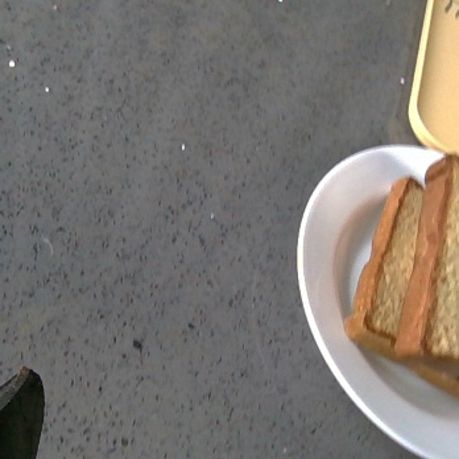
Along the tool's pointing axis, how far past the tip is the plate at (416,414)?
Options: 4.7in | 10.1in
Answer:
4.7in
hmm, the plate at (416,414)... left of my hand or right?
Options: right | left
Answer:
right
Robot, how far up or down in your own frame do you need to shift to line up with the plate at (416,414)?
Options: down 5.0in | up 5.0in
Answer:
down 5.0in
